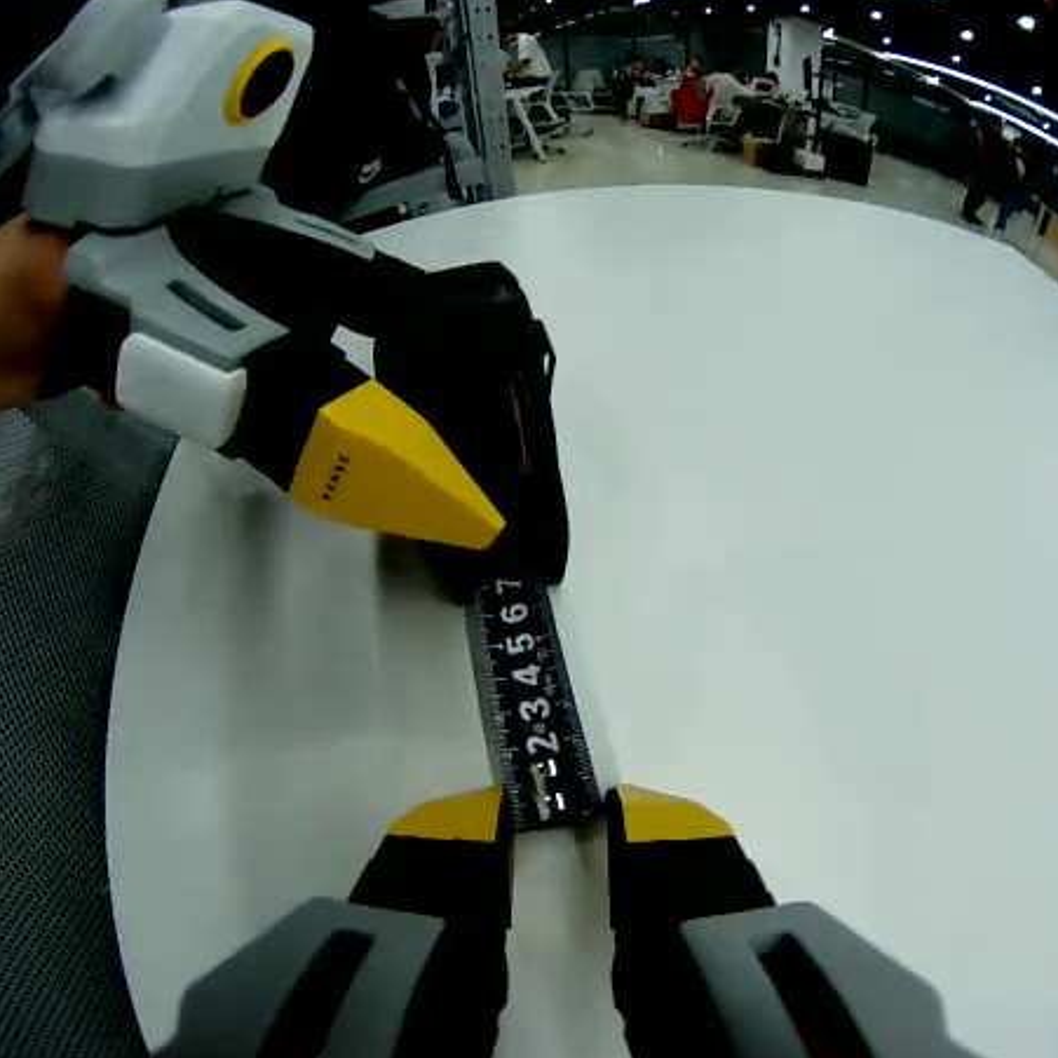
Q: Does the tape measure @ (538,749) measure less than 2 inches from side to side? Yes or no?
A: Yes
